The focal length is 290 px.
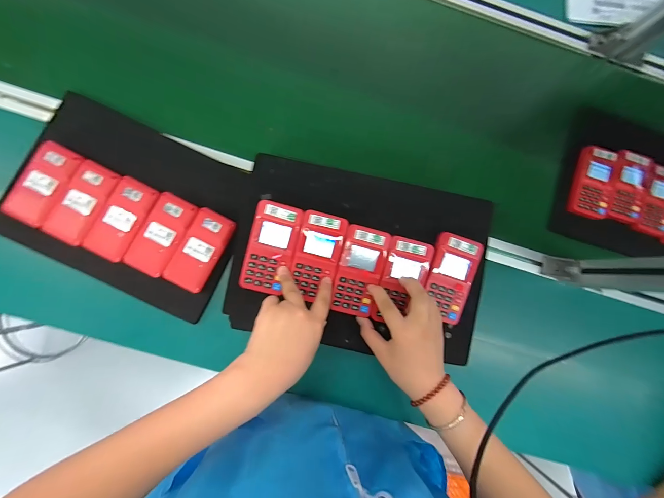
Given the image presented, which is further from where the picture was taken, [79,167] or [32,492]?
[79,167]

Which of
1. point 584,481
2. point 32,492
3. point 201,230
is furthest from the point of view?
point 584,481

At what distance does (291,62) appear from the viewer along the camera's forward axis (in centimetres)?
74.2

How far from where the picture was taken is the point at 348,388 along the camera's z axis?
453 millimetres

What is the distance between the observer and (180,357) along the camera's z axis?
19.88 inches

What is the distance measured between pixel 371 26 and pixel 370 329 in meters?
0.731

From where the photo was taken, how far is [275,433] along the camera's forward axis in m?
0.321

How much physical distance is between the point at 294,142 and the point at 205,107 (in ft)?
0.782

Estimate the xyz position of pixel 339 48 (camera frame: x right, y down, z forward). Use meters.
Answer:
(0.019, -0.516, 0.739)

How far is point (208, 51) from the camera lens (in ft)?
2.118

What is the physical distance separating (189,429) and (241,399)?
0.046 meters

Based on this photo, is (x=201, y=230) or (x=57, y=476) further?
(x=201, y=230)

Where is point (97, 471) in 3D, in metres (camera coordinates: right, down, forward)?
(-0.182, 0.173, 0.223)

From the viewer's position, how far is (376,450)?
33.0 cm

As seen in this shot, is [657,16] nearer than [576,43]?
Yes

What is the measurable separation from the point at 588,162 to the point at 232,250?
2.061ft

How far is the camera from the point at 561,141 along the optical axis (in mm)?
538

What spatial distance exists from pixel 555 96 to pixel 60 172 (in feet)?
2.815

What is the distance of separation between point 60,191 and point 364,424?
56.1cm

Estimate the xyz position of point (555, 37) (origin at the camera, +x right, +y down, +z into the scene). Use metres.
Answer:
(0.431, -0.406, 0.551)

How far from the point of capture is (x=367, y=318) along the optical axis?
1.316ft

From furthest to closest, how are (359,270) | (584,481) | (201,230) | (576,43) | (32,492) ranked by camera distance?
(584,481) > (576,43) > (201,230) > (359,270) > (32,492)

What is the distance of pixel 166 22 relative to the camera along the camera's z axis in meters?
0.572
